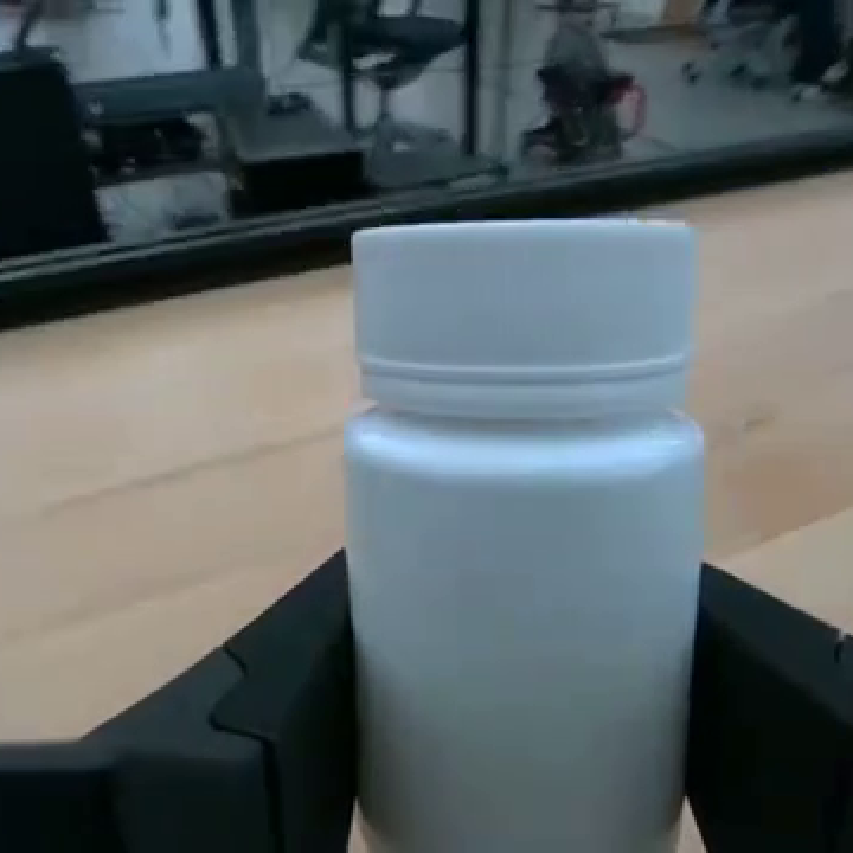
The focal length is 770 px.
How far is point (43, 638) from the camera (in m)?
0.158
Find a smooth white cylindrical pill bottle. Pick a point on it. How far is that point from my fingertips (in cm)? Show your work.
Where the fingertips would meet: at (496, 568), depth: about 11.0 cm
Smooth white cylindrical pill bottle: at (524, 546), depth: about 7.3 cm
Forward = object depth - fingertip depth = 7.3 - 11.0 = -3.7 cm
Right of the fingertips: about -0.1 cm
Down from the fingertips: about -0.8 cm
Distance = sqrt(forward^2 + right^2 + down^2) = sqrt((-3.7)^2 + (-0.1)^2 + (-0.8)^2) = 3.8 cm
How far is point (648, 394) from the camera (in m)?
0.075
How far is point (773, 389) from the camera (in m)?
0.238
